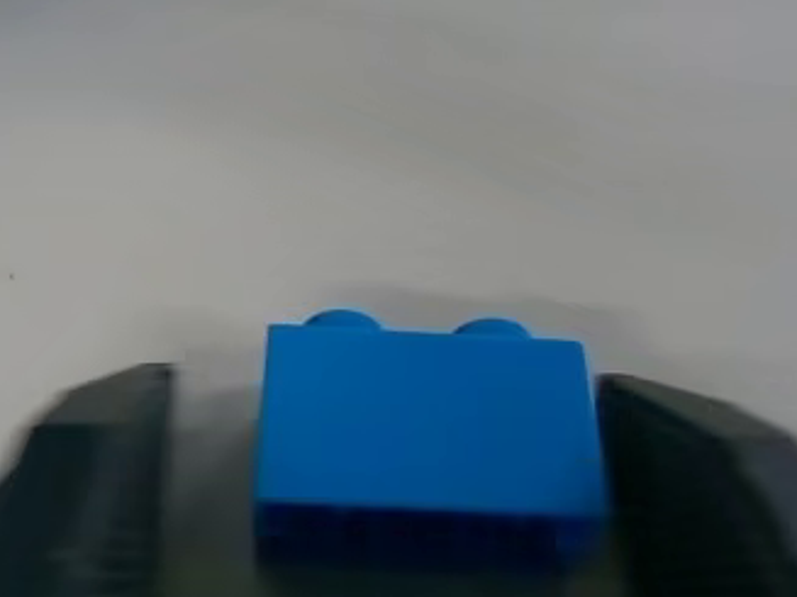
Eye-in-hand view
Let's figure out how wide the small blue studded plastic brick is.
The span of the small blue studded plastic brick from edge to edge is 3.1 centimeters.
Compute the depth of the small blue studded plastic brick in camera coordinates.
From the lens, the small blue studded plastic brick is about 8.8 centimeters away.
